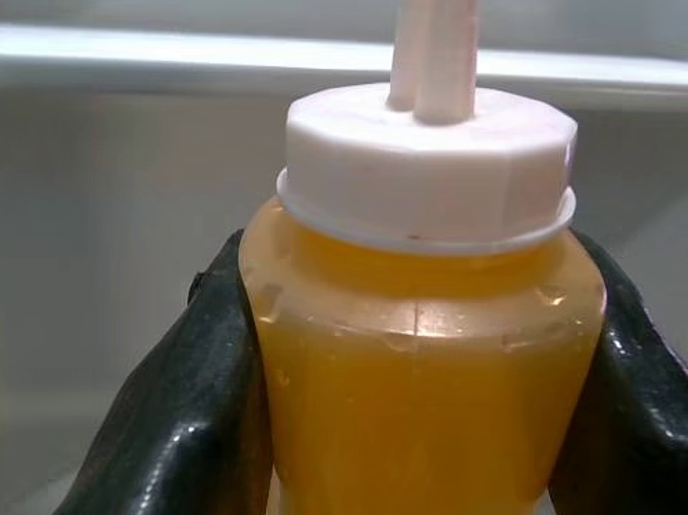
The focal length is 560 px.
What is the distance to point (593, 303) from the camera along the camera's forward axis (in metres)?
0.063

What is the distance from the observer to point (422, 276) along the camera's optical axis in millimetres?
58

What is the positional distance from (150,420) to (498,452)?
0.038m

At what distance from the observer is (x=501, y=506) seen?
69 millimetres

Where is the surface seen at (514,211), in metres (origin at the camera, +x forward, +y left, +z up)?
(0.058, -0.018, 0.005)

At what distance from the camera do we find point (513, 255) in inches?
2.38

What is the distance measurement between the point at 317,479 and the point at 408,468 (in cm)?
1.2

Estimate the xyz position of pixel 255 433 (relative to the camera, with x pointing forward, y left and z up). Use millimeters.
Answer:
(64, 10, -20)

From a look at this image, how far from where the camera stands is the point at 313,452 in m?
0.067

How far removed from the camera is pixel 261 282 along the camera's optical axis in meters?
0.066

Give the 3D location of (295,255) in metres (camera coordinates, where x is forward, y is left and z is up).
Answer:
(0.064, 0.006, 0.000)

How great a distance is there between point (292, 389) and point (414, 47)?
42 millimetres

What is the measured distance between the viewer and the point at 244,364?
0.200ft

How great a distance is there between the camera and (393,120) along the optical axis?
0.202ft

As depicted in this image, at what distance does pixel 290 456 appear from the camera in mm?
69

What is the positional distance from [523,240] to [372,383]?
0.88 inches

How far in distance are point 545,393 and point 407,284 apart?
2.0 cm
